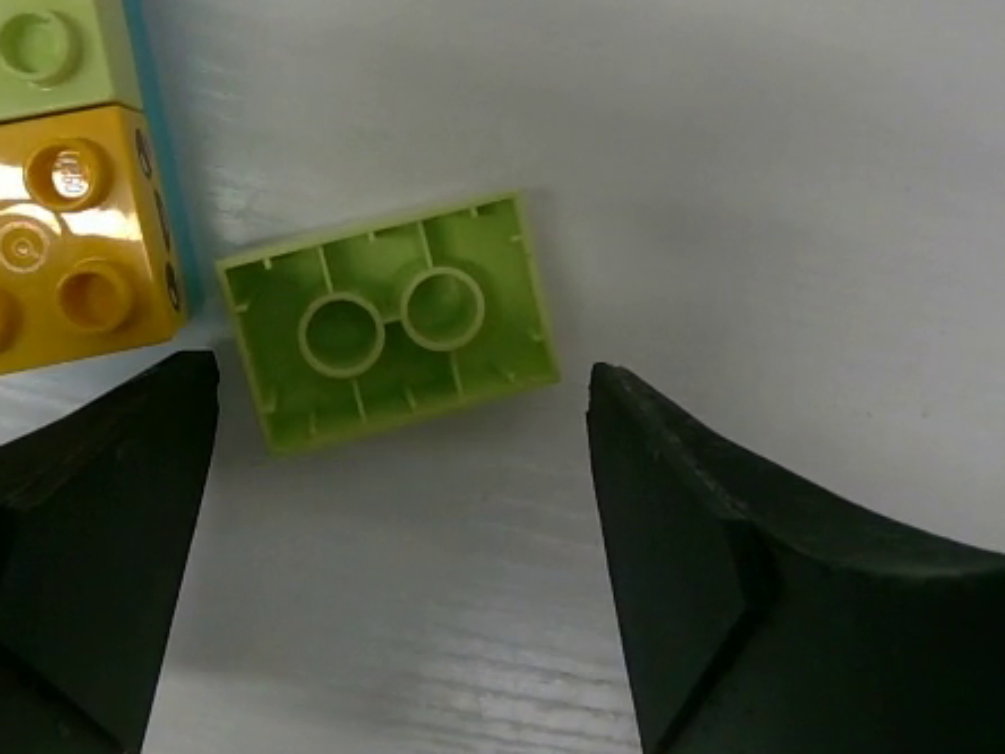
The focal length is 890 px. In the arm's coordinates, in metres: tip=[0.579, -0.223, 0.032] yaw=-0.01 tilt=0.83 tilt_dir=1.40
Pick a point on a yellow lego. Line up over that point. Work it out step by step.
Yellow lego: at (28, 227)
Spot straight below the gripper: (396, 381)
Gap right in the image: about -0.050 m
Gap up in the image: about 0.025 m
Image right, in the arm's axes = (cos(yaw), sin(yaw)) = (cos(-0.01), sin(-0.01)) = (1.000, -0.010)
Image up, in the arm's axes = (-sin(yaw), cos(yaw)) = (0.010, 1.000)
Move = gap right * image right + gap up * image up = -0.050 * (1.000, -0.010) + 0.025 * (0.010, 1.000) = (-0.050, 0.026) m
Goal = tip + move = (0.579, -0.223) + (-0.050, 0.026) = (0.529, -0.197) m
Distance to move = sqrt((-0.050)^2 + 0.026^2) = 0.056 m
Lined up to begin with (within 0.02 m)? 0.056 >= 0.02, so no
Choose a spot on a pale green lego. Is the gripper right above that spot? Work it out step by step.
Pale green lego: at (390, 324)
Spot straight below the gripper: (396, 381)
Gap right in the image: about -0.001 m
Gap up in the image: about 0.010 m
Image right, in the arm's axes = (cos(yaw), sin(yaw)) = (cos(-0.01), sin(-0.01)) = (1.000, -0.010)
Image up, in the arm's axes = (-sin(yaw), cos(yaw)) = (0.010, 1.000)
Move = gap right * image right + gap up * image up = -0.001 * (1.000, -0.010) + 0.010 * (0.010, 1.000) = (-0.001, 0.010) m
Goal = tip + move = (0.579, -0.223) + (-0.001, 0.010) = (0.578, -0.213) m
Distance to move = sqrt((-0.001)^2 + 0.010^2) = 0.010 m
Lined up (within 0.02 m)? 0.010 < 0.02, so yes
